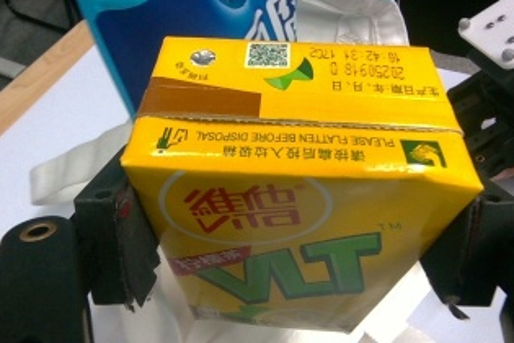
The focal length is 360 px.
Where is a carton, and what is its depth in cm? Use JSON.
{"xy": [301, 196], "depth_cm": 7.2}
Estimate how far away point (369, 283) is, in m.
0.10
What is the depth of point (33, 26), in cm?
157.5
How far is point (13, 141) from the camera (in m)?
0.36
